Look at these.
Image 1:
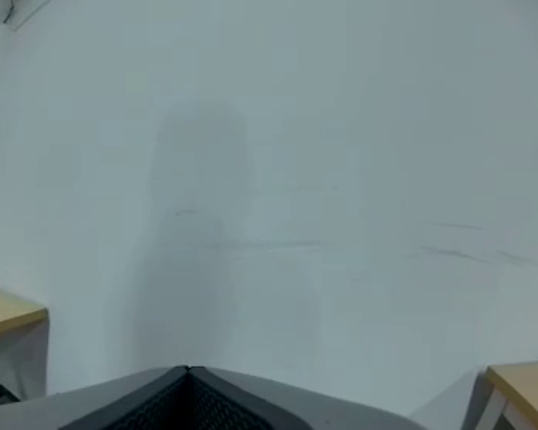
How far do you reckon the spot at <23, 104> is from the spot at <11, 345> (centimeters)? 110.0
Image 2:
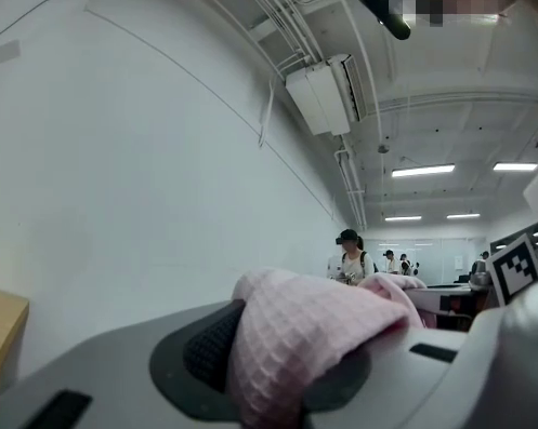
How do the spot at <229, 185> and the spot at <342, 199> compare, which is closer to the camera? spot at <229, 185>
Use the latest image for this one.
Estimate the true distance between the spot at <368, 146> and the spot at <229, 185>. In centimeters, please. 295.9
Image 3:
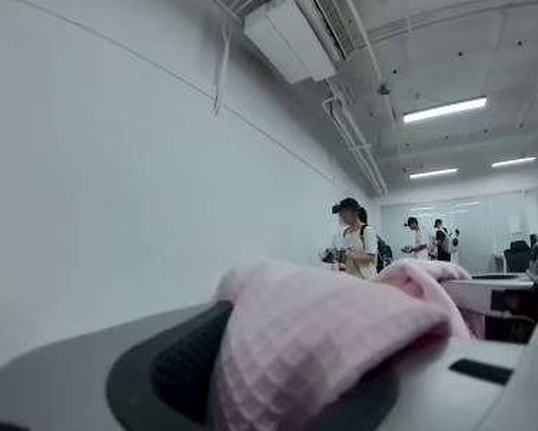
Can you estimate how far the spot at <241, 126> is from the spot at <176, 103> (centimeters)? 55.3
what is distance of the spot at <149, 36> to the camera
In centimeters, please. 89.8
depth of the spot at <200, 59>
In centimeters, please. 121.7
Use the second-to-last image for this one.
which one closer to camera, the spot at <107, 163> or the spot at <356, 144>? spot at <107, 163>
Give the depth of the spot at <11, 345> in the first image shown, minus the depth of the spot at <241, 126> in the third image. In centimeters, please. -99.8
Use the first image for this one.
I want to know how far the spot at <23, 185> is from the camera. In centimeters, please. 54.4
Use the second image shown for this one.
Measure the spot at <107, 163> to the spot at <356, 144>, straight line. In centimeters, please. 342.9
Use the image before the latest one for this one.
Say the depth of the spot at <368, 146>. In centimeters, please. 275.2
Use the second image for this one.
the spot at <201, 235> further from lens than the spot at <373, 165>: no
